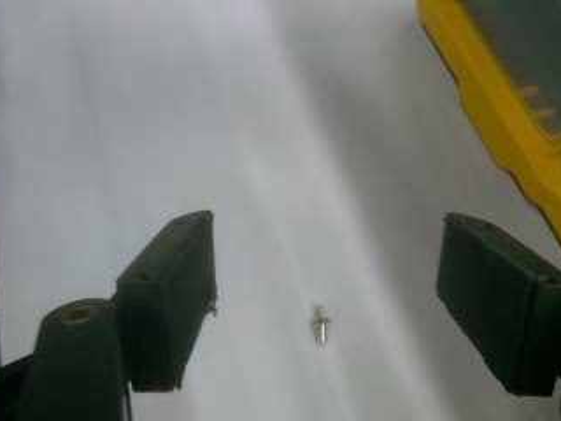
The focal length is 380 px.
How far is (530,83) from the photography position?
19.9cm

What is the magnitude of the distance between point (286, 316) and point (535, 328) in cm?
13.1

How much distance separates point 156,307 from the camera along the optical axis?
6.9 cm

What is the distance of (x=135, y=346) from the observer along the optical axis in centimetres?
7.1

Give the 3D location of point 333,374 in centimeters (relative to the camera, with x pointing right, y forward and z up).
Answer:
(2.5, 17.6, -7.6)

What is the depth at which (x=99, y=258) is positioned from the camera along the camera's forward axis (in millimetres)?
190

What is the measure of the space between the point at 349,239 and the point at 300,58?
0.120 meters

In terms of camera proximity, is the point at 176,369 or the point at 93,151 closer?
the point at 176,369

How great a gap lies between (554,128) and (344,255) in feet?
0.414

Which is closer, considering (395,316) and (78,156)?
(395,316)

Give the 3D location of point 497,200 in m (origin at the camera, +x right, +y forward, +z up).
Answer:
(0.123, 0.211, 0.005)

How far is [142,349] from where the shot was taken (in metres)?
0.071

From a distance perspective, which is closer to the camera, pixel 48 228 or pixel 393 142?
pixel 48 228

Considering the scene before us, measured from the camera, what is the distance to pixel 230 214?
0.201 metres

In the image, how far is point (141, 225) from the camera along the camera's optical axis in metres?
0.197

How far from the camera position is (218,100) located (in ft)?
0.741

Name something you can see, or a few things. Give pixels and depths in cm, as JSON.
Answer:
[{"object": "small silver metal screw", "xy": [321, 323], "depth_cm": 18.3}]

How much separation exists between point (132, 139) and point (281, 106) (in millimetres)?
87
